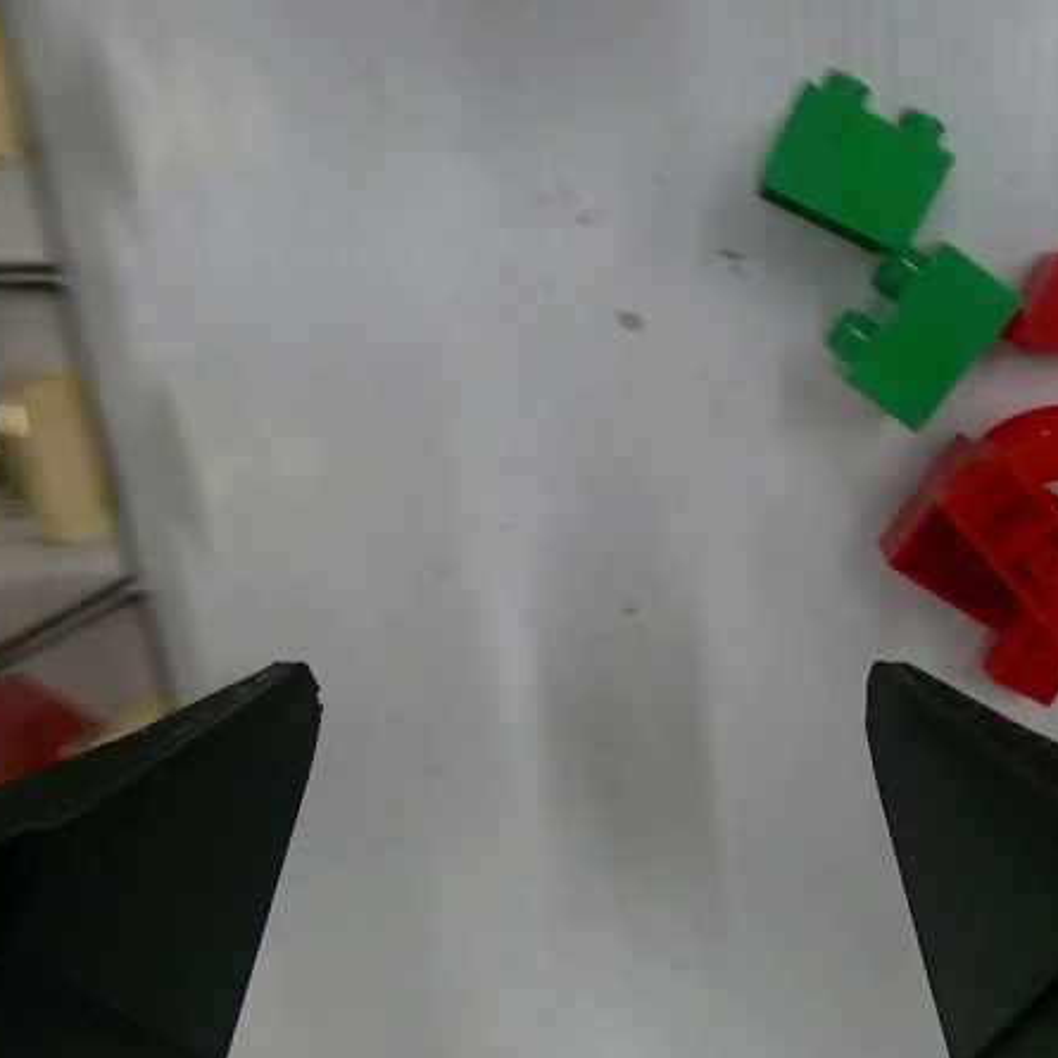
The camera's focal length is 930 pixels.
the green brick at (854, 172) maximum length:
31 mm.
camera range to the green brick at (854, 172):
172 mm.
